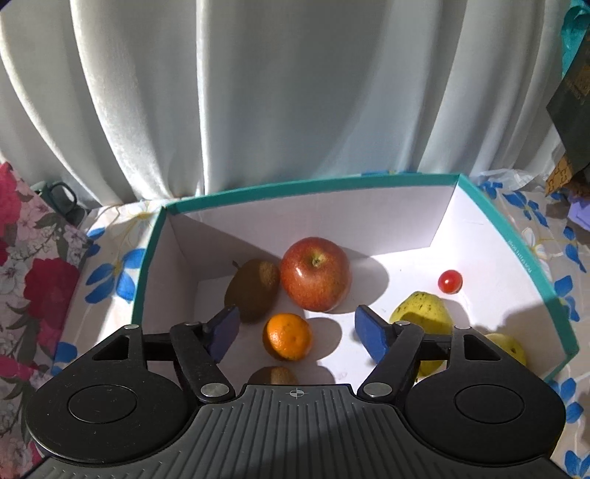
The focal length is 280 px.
Prompt: I'd like the distance from the camera to the orange seen at <287, 336>. (in centimetres)
Response: approx. 20.6 cm

Prompt: Would the box seen at <516, 254> be more than 10 cm from the camera in this shot? Write 1 for yes and 0 for no.
Response: 1

Prompt: I'd like to know the distance between the box seen at <516, 254> and the spot at pixel <384, 366>. (in centimetres)
Response: approx. 19.1 cm

